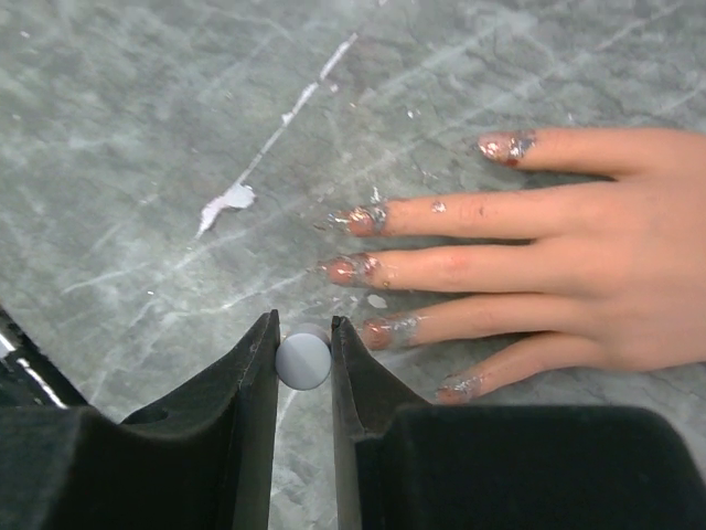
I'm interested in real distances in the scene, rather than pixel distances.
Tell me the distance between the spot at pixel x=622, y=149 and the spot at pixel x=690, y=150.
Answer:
My estimate is 20 millimetres.
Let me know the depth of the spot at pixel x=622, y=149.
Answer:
174 millimetres, roughly.
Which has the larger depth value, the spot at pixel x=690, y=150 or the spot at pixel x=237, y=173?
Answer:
That would be the spot at pixel x=237, y=173.
